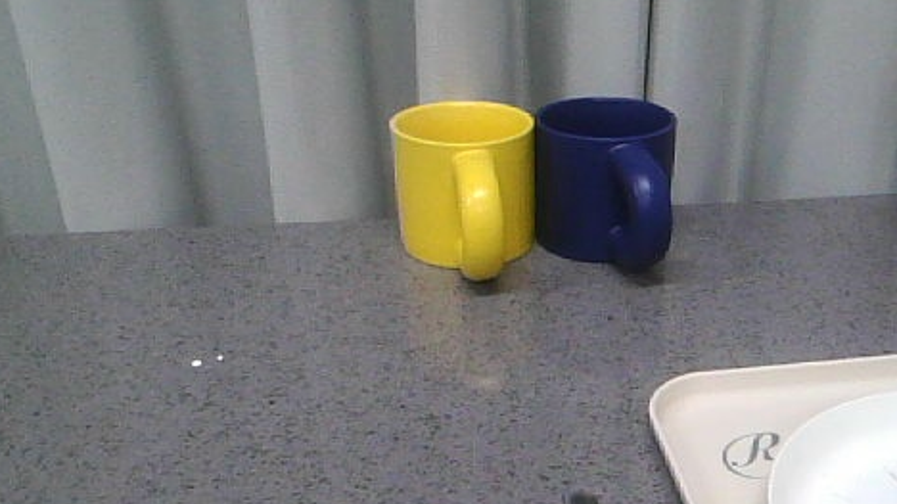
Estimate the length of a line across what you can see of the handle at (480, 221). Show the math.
Actual span ≈ 7.3 cm
Opposite edges: (475, 150), (484, 278)
Span in the image = √((484 - 475)² + (278 - 150)²) = 128 px
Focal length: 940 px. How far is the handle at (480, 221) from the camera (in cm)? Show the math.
Distance from the camera = focal length × actual span / span in the image = 940 × 7.3 / 128 = 53.6 cm
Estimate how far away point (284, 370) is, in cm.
48.1
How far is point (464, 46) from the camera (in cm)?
60.7
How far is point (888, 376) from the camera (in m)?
0.468
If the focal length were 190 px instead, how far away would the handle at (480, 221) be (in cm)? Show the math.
Distance from the camera = focal length × actual span / span in the image = 190 × 7.3 / 128 = 10.8 cm
